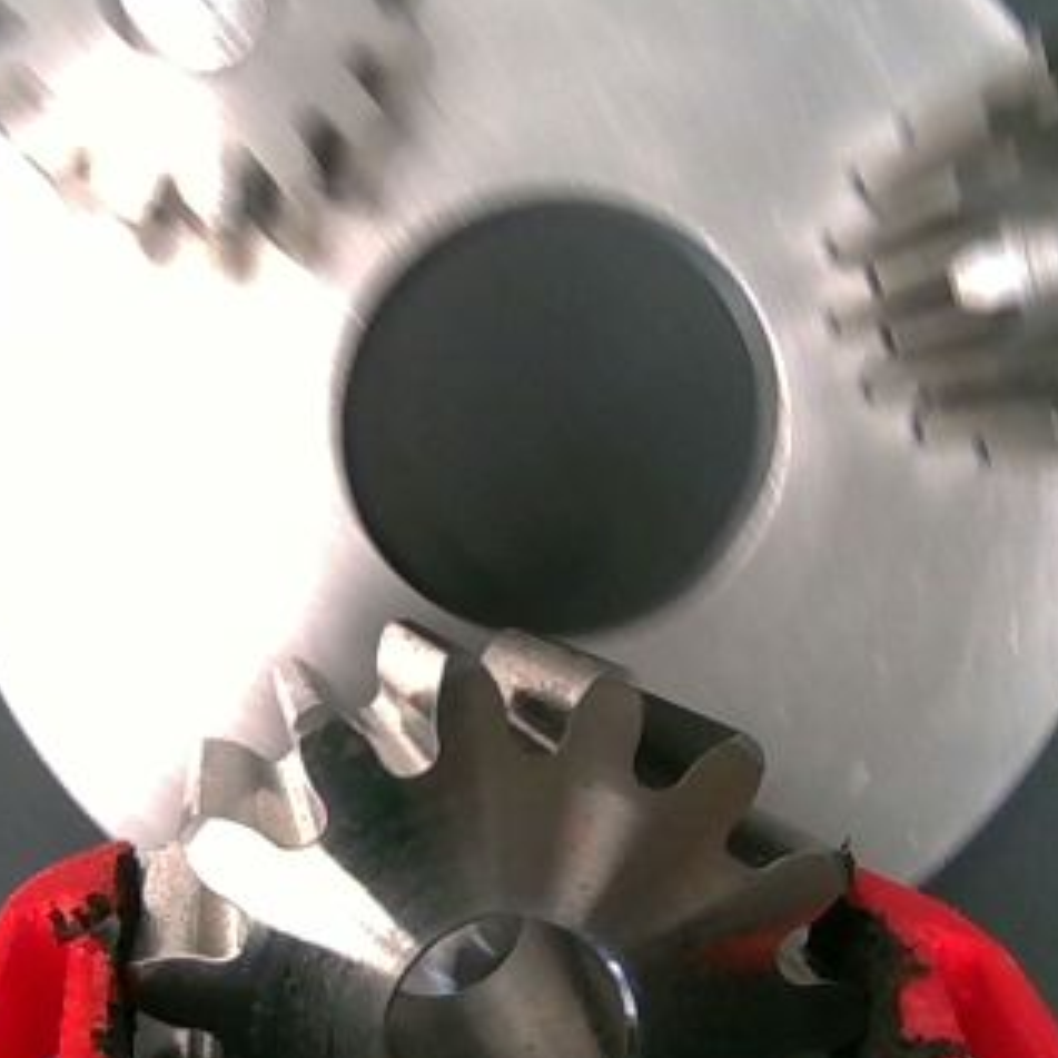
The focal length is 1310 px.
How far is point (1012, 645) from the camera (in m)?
0.154
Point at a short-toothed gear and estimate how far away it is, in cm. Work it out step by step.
Position in the image: (498, 906)
Edge pixels: (137, 983), (853, 1026)
Apparent size = √((853 - 137)² + (1026 - 983)²) = 717 px
Real size ≈ 4.6 cm
Distance = focal length · real size / apparent size = 1310 · 4.6 / 717 = 8.4 cm
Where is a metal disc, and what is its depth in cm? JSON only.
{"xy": [682, 21], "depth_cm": 14.7}
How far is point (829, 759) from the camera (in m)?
0.154
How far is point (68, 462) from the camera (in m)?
0.146
